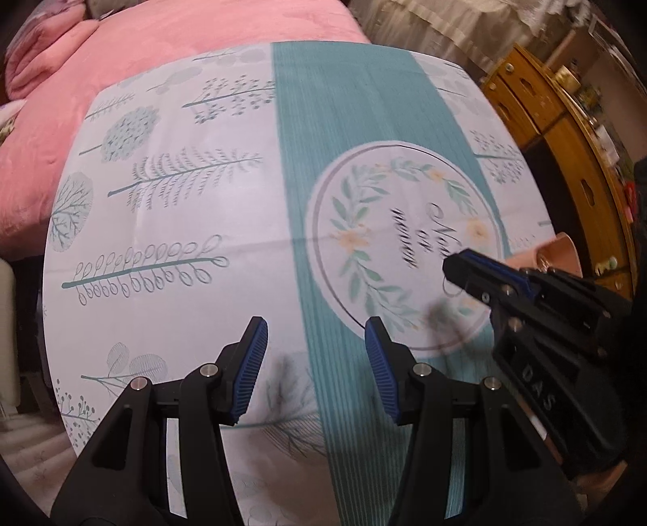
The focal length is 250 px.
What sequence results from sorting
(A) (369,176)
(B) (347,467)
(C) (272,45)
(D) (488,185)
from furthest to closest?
(C) (272,45) → (D) (488,185) → (A) (369,176) → (B) (347,467)

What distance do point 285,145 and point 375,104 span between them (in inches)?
4.92

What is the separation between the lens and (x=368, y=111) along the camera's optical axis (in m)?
0.24

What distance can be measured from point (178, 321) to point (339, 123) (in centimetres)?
23.2

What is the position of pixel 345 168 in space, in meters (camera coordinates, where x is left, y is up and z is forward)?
(-0.025, 0.077, 0.213)

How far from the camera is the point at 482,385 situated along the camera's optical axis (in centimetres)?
6.4

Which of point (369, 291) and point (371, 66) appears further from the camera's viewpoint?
point (371, 66)

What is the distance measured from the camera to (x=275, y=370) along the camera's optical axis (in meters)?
0.16

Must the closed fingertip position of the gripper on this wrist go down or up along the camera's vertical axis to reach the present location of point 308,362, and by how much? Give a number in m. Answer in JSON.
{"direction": "down", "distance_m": 0.042}

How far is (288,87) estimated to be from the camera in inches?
9.32

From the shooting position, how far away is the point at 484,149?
254mm

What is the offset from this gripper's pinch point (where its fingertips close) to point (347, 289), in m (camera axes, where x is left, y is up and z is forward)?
(-0.023, 0.009, 0.054)

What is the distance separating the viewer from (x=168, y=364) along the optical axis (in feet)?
0.50

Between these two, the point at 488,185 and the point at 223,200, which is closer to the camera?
the point at 223,200

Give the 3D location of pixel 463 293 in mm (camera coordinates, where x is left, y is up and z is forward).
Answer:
(-131, -34, 195)

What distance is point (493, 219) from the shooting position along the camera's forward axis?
0.22 m

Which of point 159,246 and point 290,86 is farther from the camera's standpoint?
point 290,86

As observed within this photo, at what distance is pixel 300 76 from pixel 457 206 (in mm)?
233

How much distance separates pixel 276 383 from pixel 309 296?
6.9cm

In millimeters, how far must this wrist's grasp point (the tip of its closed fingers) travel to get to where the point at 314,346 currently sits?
50

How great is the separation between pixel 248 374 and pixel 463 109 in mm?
402

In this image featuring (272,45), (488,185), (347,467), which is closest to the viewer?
(347,467)

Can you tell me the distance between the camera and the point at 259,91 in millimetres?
230

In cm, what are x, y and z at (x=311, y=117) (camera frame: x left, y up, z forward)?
(0.6, 13.9, 22.5)

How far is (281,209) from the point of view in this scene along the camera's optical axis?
0.20 metres

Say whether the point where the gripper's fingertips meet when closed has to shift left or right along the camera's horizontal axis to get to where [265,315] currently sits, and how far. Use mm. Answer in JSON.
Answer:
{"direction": "left", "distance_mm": 37}

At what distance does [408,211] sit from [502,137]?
257 mm
